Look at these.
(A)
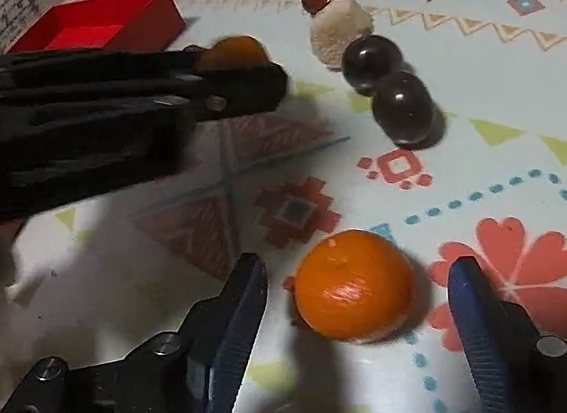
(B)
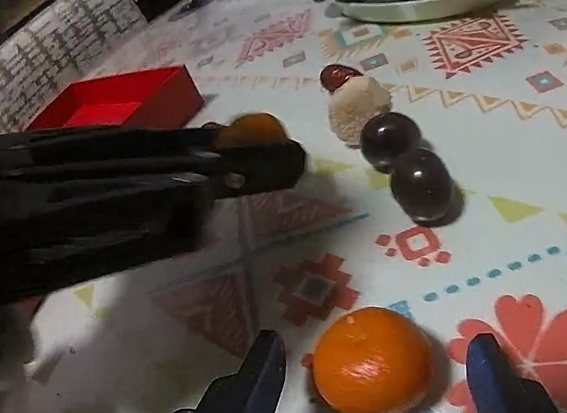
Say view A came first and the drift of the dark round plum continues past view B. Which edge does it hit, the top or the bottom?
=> the bottom
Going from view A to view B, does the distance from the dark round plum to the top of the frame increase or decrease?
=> increase
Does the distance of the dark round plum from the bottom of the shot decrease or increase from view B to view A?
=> increase
